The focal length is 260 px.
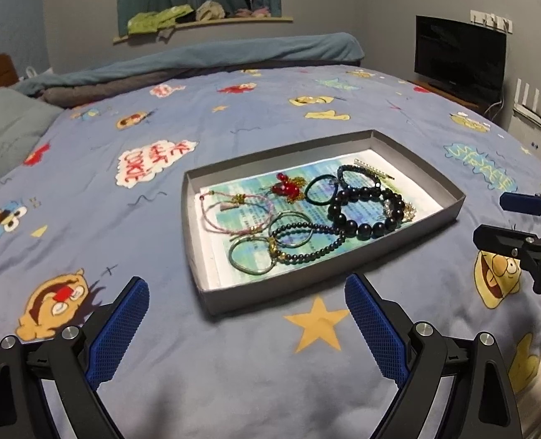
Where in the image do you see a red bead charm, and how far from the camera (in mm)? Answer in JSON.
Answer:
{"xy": [287, 188], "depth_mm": 309}

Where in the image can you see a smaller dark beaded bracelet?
[357, 177]

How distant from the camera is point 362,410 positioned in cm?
14.6

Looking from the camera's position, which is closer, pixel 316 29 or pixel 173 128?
pixel 173 128

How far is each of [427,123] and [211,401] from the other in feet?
2.106

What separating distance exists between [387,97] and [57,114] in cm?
125.8

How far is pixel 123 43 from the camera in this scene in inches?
59.23

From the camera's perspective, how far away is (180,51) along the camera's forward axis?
36.86 inches

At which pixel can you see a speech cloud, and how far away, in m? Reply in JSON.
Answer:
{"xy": [152, 164], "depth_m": 0.384}

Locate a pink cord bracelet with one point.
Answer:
(235, 209)

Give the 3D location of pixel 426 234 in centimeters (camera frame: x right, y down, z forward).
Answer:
(16.4, 1.7, 23.1)

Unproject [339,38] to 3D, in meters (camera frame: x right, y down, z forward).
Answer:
(0.389, -0.945, 1.071)

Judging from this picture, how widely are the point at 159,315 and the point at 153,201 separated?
17.0cm

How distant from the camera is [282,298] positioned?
0.665ft

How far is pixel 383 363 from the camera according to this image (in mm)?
73

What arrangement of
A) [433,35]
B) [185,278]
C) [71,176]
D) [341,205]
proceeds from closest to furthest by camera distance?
[185,278] → [341,205] → [71,176] → [433,35]

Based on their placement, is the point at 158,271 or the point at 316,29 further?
the point at 316,29

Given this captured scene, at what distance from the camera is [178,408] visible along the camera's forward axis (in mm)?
132

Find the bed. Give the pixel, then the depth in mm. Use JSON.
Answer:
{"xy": [248, 389], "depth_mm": 149}

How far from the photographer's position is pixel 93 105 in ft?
2.448

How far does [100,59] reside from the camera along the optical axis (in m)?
1.503

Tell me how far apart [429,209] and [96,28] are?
2.495 meters

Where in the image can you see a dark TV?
(459, 54)
